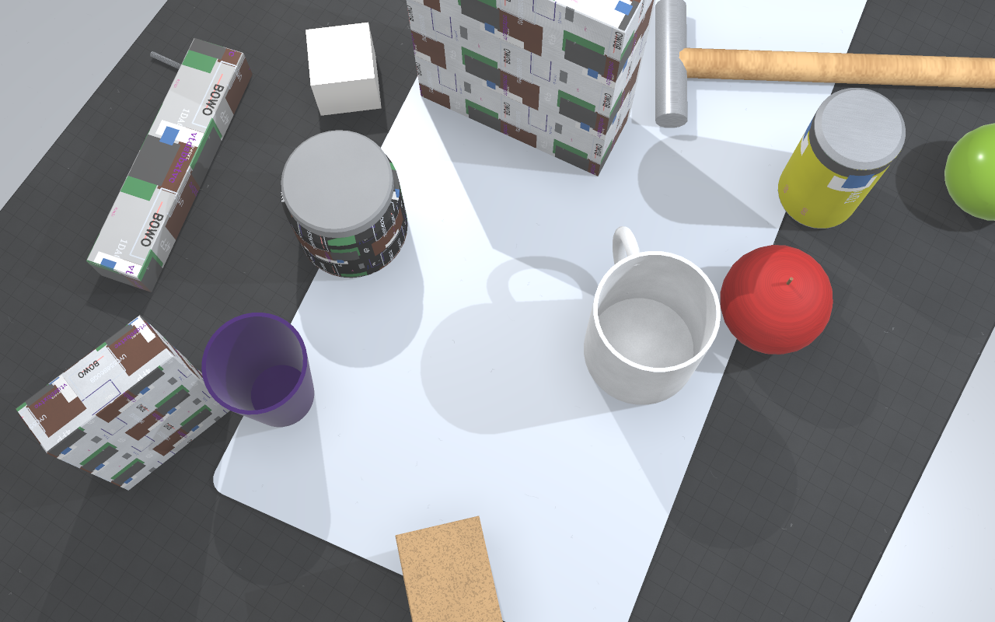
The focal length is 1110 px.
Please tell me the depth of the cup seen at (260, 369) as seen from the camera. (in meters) 0.865
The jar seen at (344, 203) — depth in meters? 0.812
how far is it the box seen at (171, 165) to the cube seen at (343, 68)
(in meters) 0.159
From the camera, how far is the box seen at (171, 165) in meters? 0.892
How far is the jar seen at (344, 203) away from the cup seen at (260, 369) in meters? 0.154
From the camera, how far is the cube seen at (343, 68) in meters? 0.900
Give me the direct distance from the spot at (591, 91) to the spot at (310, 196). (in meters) 0.219
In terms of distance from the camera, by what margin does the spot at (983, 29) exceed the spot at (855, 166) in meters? 0.171
